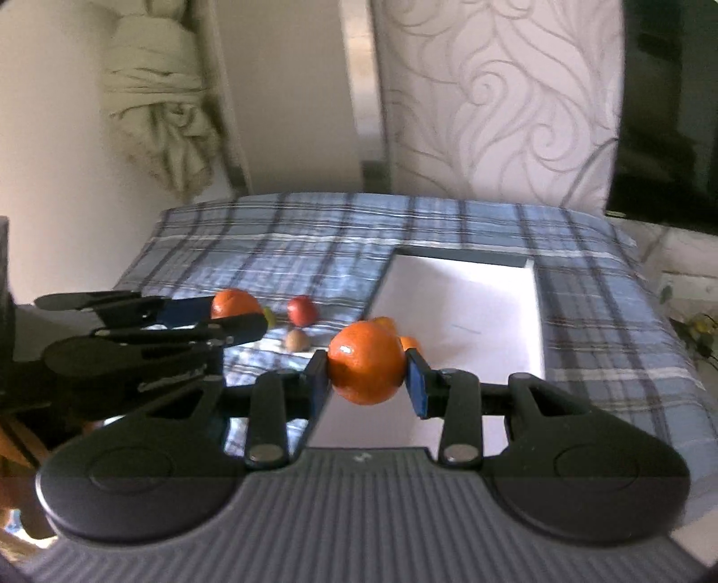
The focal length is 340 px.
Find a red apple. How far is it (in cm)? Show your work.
Position in the image: (303, 312)
Edge pixels: (294, 297), (309, 325)
Size in pixels = sqrt((309 - 294)^2 + (325 - 297)^2) = 32 px
Real size ≈ 3.5 cm
Depth = focal length * real size / size in pixels = 340 * 3.5 / 32 = 37.2 cm
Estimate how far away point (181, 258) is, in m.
0.532
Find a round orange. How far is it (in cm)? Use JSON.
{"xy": [367, 361], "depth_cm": 12.2}
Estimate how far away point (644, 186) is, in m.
0.465
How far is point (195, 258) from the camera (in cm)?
52.1
